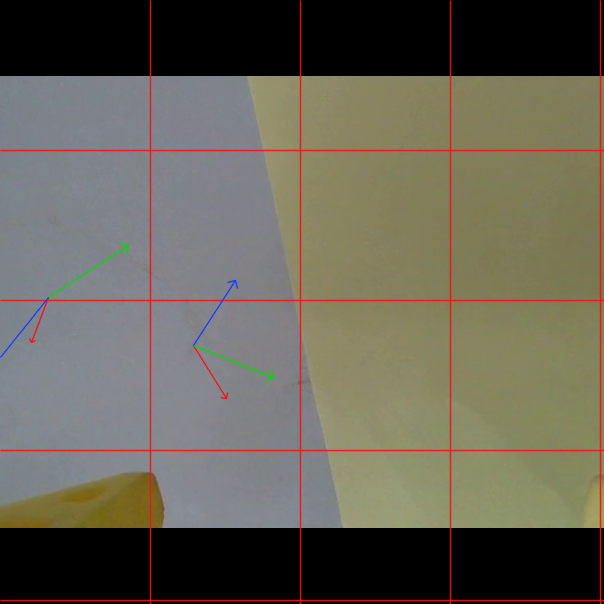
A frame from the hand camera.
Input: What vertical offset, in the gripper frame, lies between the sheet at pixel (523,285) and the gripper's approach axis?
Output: Moving 3.5cm up aligns it.
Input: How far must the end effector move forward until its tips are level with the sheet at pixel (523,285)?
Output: 3.0cm forward.
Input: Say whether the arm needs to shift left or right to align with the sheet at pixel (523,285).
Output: Looks like right.
